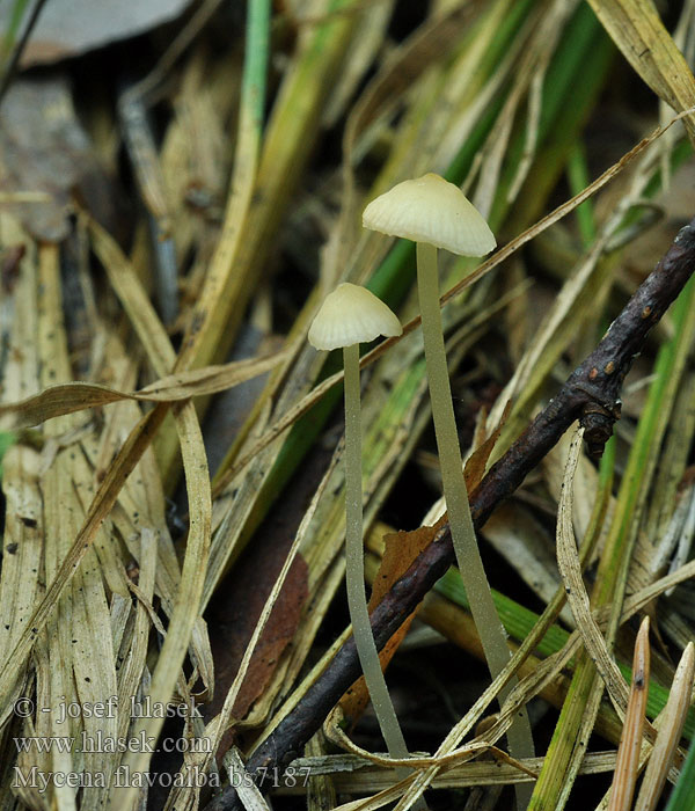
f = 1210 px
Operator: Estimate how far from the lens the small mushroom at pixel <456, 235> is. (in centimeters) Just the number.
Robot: 9.5
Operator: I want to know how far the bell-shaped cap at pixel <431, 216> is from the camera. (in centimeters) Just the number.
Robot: 9.5
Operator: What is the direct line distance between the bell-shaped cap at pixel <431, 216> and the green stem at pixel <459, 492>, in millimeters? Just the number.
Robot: 23
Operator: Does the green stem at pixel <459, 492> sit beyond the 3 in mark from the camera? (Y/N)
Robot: Y
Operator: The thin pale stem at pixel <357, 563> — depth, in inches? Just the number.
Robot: 4.1
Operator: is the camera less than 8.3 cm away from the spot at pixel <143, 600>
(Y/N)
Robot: N
